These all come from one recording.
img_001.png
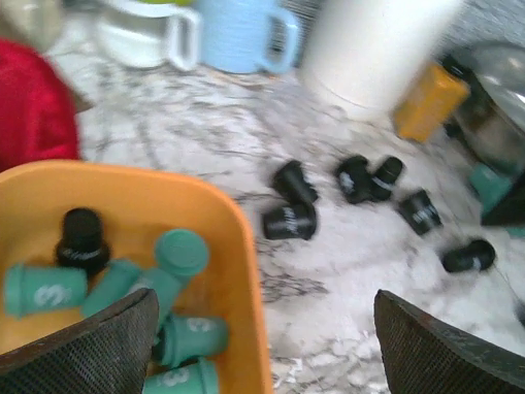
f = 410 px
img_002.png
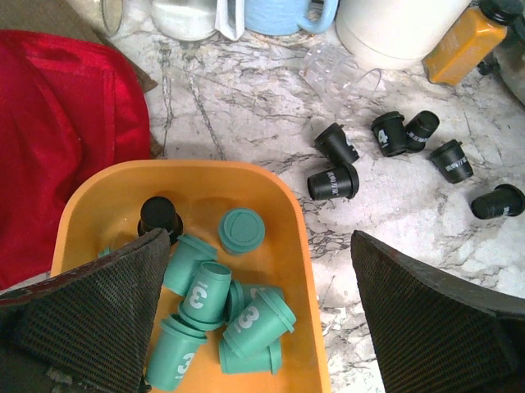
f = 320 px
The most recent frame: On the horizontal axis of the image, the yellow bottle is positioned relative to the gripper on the right.
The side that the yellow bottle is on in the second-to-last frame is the right.
